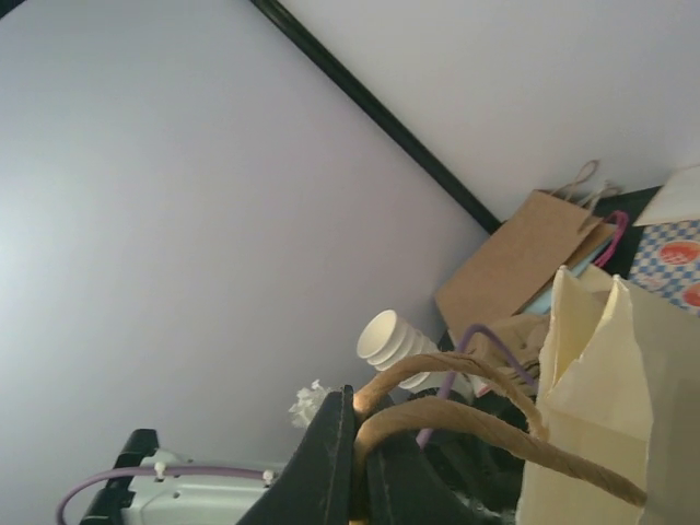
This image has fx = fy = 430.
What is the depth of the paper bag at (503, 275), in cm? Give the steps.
True size ≈ 30.6 cm
Opposite edges: (450, 331), (572, 203)
Size in the image = sqrt((572 - 450)^2 + (331 - 203)^2) = 177 px
Distance from the camera = focal length * true size / size in the image = 430 * 30.6 / 177 = 74.3 cm
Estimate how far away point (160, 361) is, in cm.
71.7
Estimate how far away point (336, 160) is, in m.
0.892
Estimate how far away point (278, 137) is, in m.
0.842
